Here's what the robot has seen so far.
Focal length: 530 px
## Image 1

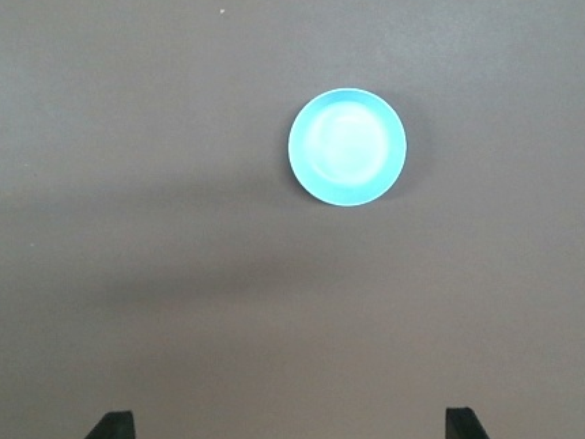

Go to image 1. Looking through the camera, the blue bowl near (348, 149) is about 22 inches away.
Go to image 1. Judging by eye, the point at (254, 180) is 23 inches from the camera.
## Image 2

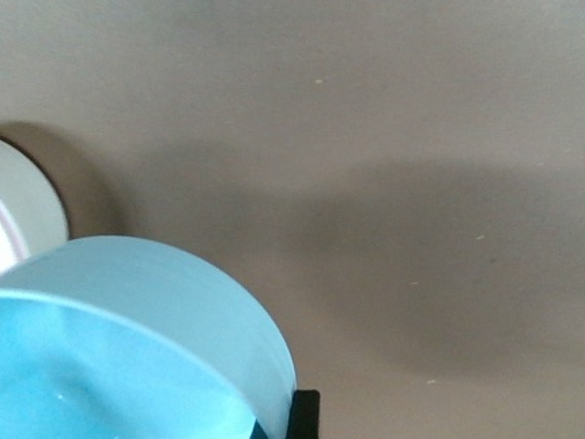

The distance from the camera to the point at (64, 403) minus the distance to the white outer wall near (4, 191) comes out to -3 inches.
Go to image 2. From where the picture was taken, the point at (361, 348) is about 11 inches away.
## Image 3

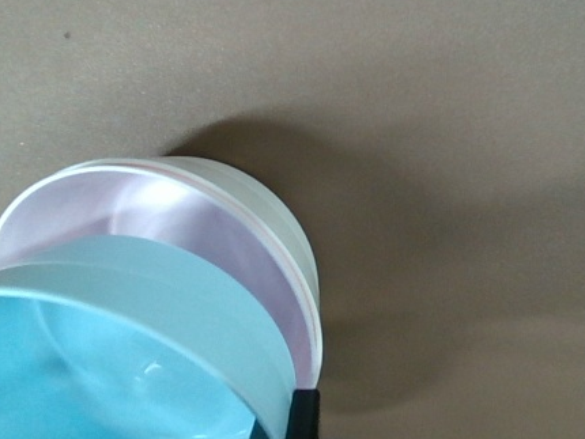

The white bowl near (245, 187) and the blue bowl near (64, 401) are 4 inches apart.
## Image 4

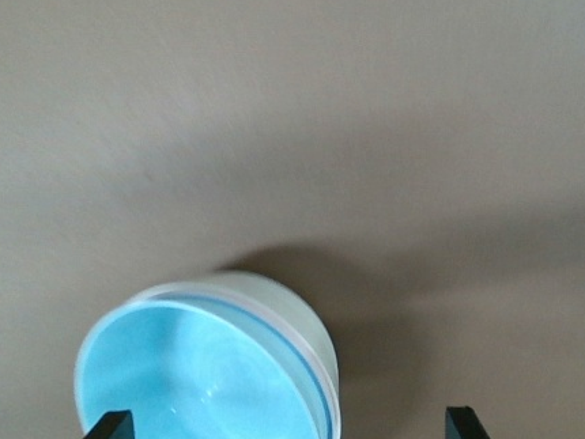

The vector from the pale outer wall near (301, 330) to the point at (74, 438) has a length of 8 inches.
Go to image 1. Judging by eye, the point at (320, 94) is 22 inches from the camera.
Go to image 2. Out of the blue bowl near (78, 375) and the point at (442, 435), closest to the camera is the blue bowl near (78, 375).
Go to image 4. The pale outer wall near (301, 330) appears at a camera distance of 9 inches.
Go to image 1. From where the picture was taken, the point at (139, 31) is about 22 inches away.
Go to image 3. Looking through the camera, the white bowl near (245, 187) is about 7 inches away.
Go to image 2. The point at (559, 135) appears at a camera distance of 8 inches.
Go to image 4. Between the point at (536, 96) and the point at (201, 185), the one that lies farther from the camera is the point at (201, 185).
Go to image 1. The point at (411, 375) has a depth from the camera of 25 inches.
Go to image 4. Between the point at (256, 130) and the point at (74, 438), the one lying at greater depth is the point at (74, 438).
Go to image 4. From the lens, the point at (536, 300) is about 9 inches away.
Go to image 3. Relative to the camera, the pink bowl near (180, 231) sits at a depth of 8 inches.
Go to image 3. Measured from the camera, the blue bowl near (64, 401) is 7 inches away.
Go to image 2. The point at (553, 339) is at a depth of 9 inches.
